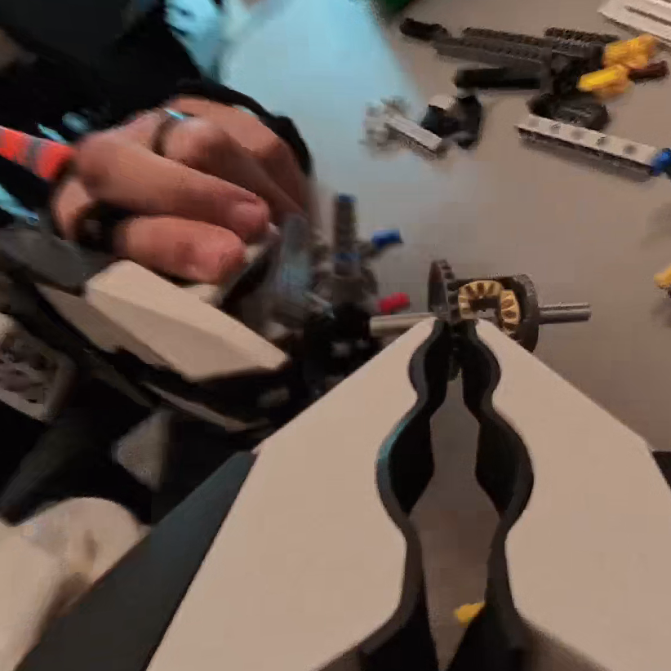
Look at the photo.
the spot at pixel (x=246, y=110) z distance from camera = 27.5 cm
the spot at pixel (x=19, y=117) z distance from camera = 322.0 cm
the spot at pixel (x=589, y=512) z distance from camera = 7.8 cm
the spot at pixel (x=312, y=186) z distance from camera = 44.1 cm
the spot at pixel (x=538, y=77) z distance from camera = 32.7 cm
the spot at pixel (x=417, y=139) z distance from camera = 36.8 cm
